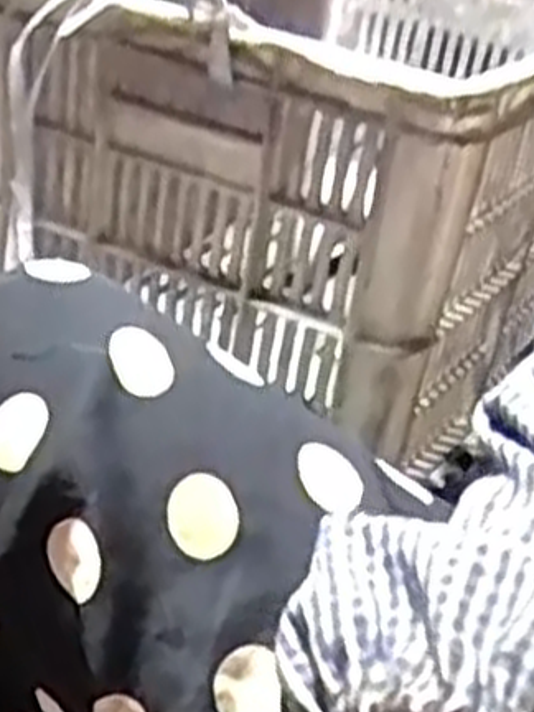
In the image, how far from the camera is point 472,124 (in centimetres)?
63.1

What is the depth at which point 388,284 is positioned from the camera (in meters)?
0.67

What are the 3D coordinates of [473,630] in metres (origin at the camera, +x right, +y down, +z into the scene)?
(0.051, 0.068, 0.314)

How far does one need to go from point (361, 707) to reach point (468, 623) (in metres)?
0.03

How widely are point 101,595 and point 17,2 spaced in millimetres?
430

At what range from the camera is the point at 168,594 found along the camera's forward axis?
401 millimetres

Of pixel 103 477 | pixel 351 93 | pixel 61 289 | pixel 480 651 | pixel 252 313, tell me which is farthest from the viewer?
pixel 252 313

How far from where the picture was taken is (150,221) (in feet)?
2.44

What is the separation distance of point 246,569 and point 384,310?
298 millimetres

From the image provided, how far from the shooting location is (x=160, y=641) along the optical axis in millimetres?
401

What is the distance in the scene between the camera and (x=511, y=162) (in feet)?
2.37

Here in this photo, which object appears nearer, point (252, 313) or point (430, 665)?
point (430, 665)

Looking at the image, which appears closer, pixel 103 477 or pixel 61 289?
pixel 103 477

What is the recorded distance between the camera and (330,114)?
2.142 feet

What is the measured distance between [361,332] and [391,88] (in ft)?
0.41

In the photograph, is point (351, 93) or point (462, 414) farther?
point (462, 414)

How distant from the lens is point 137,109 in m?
0.71

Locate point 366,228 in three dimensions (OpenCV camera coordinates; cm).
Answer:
(5.0, -6.5, 67.3)

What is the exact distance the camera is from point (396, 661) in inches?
12.52

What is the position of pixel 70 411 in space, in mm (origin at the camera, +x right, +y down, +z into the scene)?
(-64, 18, 406)

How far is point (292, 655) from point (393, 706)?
4.4 centimetres

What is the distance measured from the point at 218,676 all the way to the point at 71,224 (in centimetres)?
42.8

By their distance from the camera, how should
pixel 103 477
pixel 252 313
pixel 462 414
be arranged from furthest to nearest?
pixel 462 414, pixel 252 313, pixel 103 477
